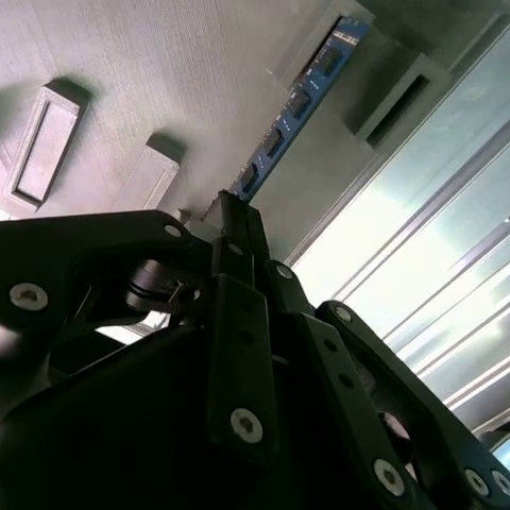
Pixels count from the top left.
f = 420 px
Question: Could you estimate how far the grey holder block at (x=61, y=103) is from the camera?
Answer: That's 17.1 cm.

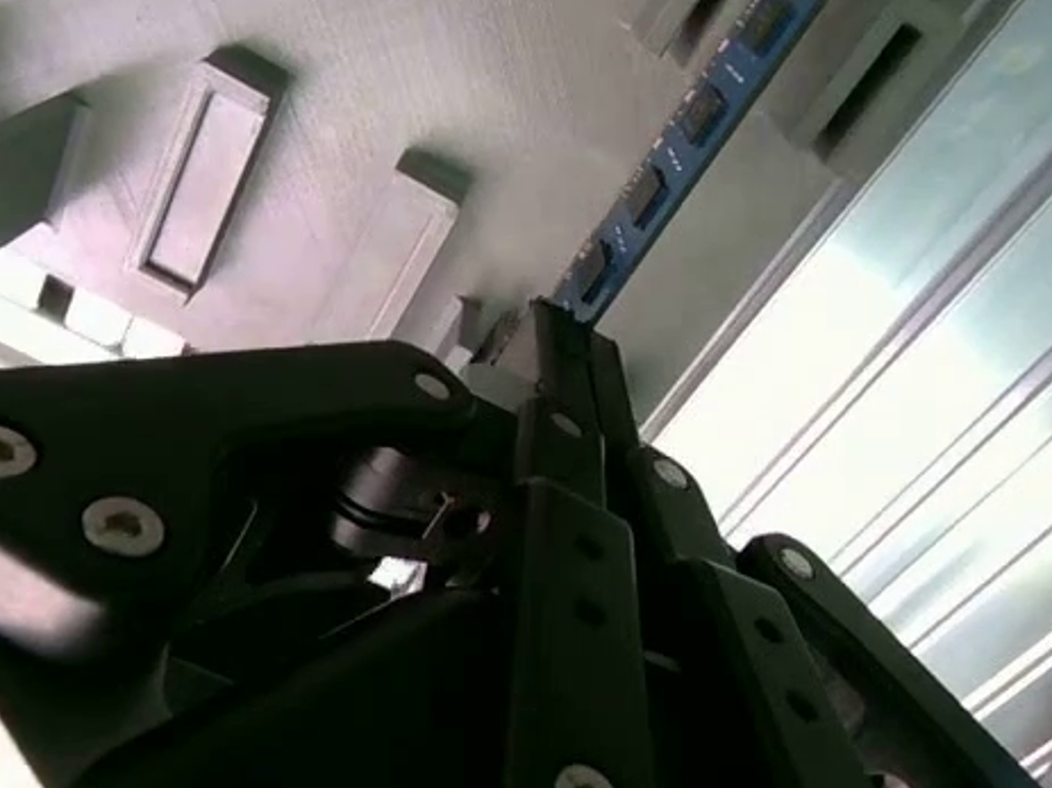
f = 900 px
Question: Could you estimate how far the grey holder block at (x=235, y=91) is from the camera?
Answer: That's 19.4 cm.

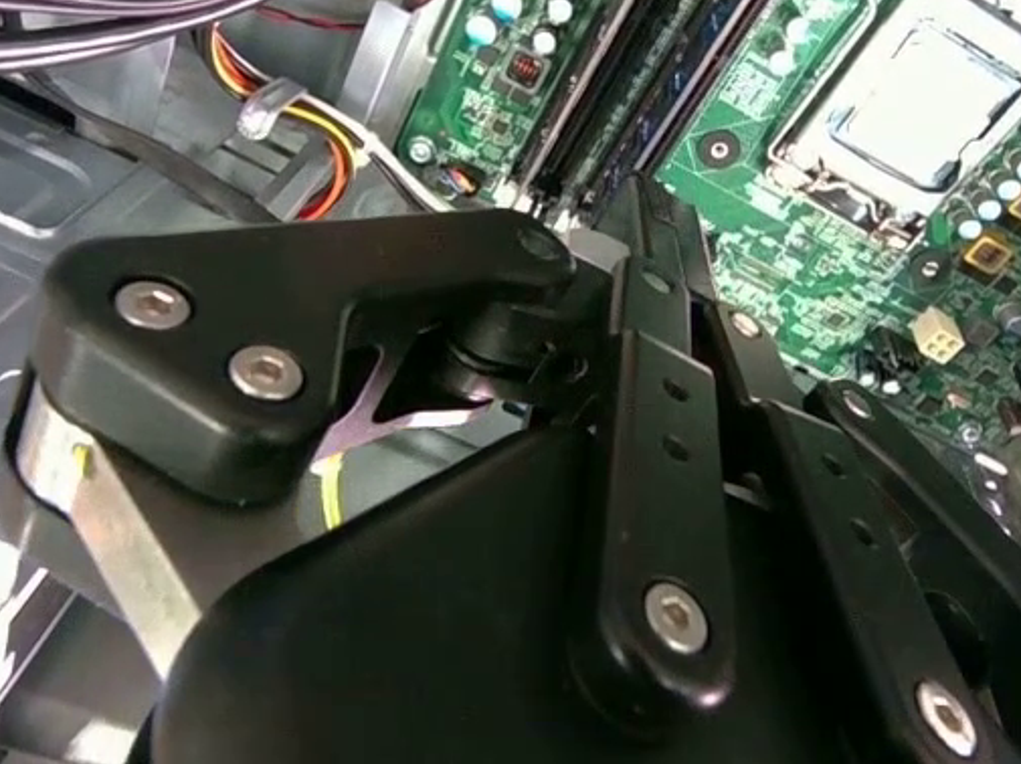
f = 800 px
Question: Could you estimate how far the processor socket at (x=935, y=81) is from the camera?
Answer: That's 20.4 cm.

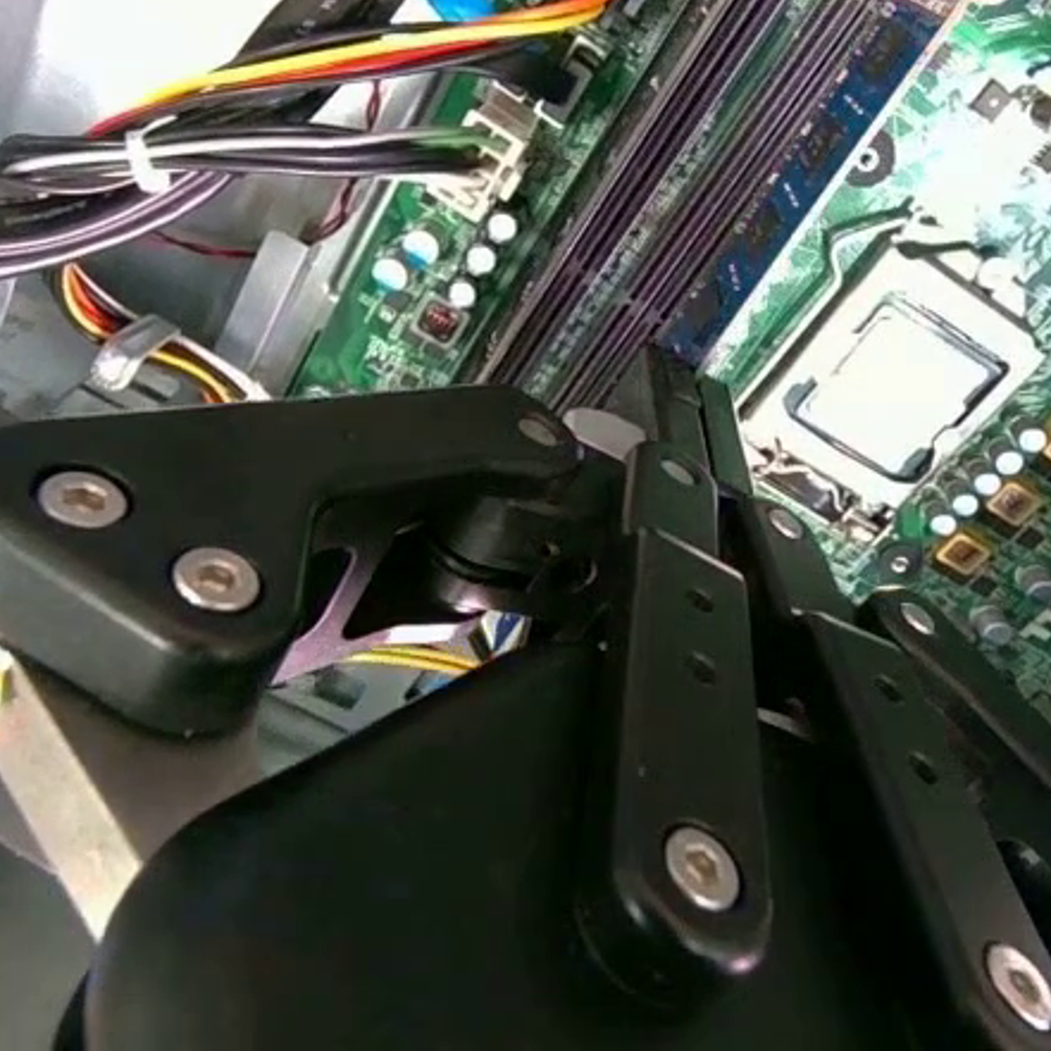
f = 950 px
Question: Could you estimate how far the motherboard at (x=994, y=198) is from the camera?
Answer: That's 19.8 cm.

